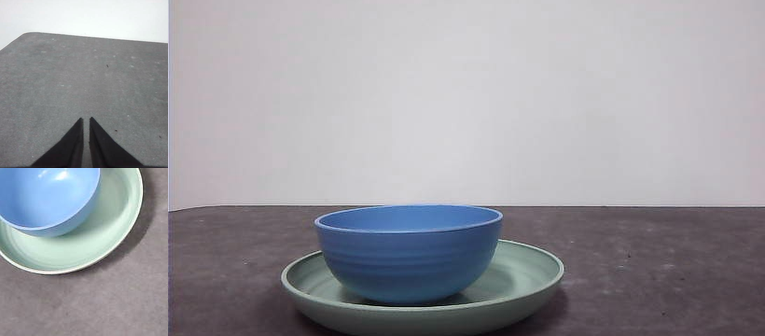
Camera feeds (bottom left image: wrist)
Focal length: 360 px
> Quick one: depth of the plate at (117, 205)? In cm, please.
The plate at (117, 205) sits about 45 centimeters away.
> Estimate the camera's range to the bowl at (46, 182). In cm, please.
I'd say 48 centimeters.
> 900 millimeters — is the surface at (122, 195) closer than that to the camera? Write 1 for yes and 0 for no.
1
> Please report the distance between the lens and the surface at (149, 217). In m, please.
Close to 0.44 meters.
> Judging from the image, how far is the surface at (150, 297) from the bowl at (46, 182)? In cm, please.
About 20 centimeters apart.
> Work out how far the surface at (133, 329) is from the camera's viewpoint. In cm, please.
Around 38 centimeters.
